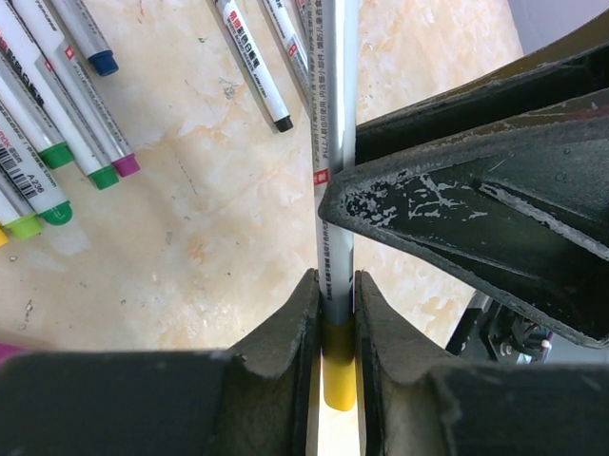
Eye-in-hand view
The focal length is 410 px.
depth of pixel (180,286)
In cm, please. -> 20.3
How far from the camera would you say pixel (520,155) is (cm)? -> 8.3
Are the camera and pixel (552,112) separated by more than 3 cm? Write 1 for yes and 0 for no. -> 1
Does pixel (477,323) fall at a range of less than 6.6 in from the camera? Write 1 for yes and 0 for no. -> 0
